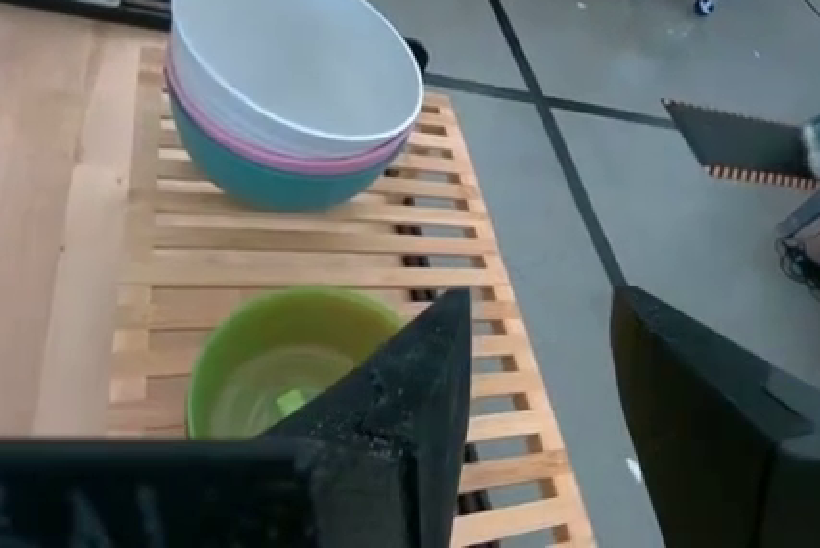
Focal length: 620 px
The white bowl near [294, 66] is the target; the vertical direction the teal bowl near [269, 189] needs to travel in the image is up.
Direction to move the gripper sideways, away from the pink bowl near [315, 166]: right.
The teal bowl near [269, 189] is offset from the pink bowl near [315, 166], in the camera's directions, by 3.0 cm to the left, 1.2 cm down and 1.5 cm forward.
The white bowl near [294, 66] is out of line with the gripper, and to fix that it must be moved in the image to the right.
